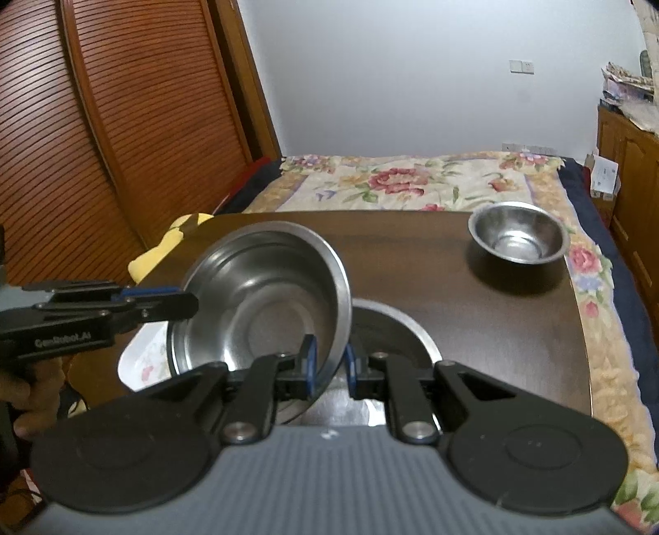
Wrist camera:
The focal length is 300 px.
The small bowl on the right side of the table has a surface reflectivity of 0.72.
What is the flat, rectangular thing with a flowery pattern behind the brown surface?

A bed with a floral cover

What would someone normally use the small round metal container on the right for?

Holding or mixing food

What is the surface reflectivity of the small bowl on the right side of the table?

Its surface reflectivity is 0.72.

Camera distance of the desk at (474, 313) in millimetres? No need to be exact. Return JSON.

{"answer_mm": 288}

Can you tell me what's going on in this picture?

A gripper is holding a shiny metal bowl over a brown table with other metal bowls on it, in a bedroom with a flower-patterned bed and a slatted wooden wardrobe.

